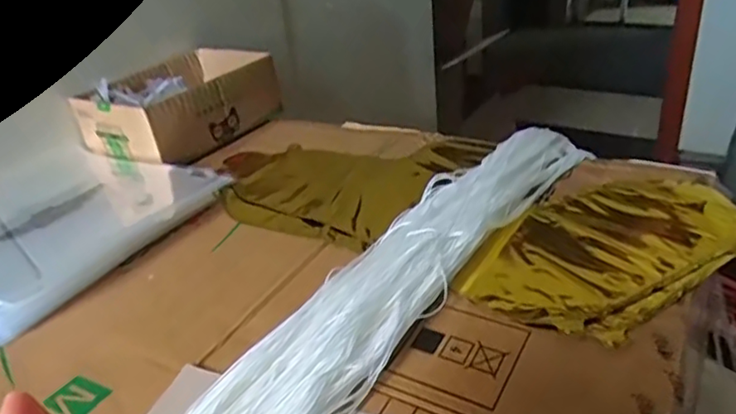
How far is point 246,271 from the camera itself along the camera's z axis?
17.42 inches

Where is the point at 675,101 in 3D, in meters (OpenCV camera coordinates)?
(0.993, -0.341, 1.959)

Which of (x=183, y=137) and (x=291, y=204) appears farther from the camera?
(x=183, y=137)

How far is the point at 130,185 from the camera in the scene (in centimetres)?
65.3

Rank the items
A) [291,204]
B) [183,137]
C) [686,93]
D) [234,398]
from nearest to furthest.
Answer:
1. [234,398]
2. [291,204]
3. [183,137]
4. [686,93]

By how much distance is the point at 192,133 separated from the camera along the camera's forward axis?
0.621m

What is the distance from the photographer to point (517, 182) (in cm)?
48.8

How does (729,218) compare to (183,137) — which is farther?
(183,137)

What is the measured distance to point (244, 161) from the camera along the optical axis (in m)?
0.629

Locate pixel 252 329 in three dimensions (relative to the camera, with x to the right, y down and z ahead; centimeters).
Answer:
(-7.3, 7.7, 38.2)

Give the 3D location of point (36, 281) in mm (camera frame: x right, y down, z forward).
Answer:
(-339, 76, 622)

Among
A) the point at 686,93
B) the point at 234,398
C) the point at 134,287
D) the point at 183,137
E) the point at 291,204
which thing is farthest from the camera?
the point at 686,93

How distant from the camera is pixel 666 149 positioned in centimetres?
212.8

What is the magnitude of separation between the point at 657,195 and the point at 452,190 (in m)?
0.164

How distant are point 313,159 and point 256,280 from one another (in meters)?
0.191

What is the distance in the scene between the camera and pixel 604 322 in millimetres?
369

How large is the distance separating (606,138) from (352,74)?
53.21 inches

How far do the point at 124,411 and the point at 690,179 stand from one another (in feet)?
1.473

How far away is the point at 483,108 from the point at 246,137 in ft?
4.437

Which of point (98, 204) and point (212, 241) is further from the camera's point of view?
point (98, 204)

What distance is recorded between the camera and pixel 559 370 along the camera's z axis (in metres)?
0.340

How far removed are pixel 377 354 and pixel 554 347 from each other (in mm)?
103

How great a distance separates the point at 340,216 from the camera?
49.0 centimetres
